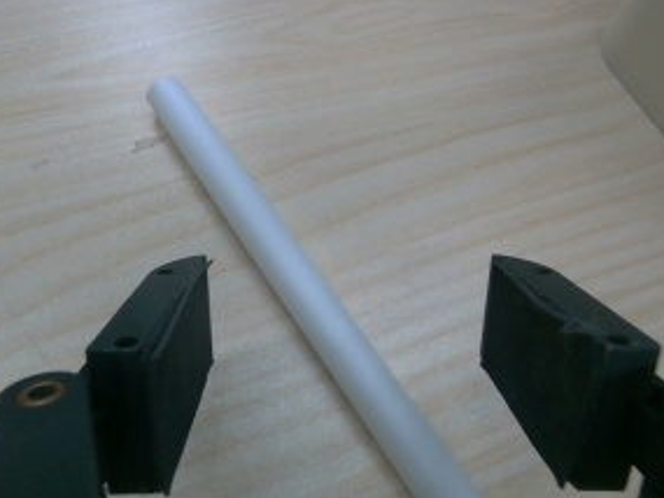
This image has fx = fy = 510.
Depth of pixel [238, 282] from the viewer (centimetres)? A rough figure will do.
14 centimetres
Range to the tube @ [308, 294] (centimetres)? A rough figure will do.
13 centimetres
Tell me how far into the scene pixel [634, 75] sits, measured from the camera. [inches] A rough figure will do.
7 inches
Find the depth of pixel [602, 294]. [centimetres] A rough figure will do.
15 centimetres
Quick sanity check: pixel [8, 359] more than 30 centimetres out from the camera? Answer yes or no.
no
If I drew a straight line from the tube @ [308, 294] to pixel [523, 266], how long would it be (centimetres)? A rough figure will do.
5 centimetres
